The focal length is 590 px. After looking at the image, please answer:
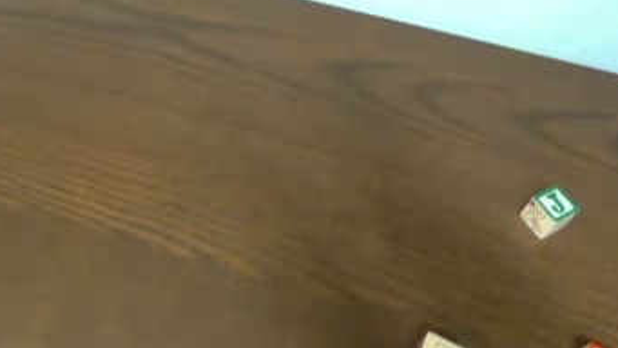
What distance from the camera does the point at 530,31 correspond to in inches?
27.08

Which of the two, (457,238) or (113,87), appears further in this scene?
(113,87)

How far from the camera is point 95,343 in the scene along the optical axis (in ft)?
1.438

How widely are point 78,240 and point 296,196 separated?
19.2 centimetres

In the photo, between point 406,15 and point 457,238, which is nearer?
point 457,238

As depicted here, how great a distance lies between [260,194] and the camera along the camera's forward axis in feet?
1.739

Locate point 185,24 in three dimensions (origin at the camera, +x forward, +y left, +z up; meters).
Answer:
(0.646, 0.137, 0.165)

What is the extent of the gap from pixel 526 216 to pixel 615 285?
9.1 cm

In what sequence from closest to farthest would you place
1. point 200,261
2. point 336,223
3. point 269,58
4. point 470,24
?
1. point 200,261
2. point 336,223
3. point 269,58
4. point 470,24

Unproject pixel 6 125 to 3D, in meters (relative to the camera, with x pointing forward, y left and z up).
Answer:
(0.545, 0.289, 0.046)

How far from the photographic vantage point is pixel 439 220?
53.4 centimetres

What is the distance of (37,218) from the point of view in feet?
1.618

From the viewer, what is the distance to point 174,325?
45.3 cm

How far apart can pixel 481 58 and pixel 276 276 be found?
346 mm

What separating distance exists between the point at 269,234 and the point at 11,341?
21.9cm

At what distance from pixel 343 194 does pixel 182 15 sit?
0.940 feet

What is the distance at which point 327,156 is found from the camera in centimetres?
56.2

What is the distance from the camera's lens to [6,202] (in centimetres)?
49.9

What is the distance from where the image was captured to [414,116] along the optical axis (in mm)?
601

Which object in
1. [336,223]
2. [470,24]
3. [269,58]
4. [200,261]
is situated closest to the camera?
[200,261]

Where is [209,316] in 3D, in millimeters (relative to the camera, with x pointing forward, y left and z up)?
(461, 79, -113)

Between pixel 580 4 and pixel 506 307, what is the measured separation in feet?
1.165
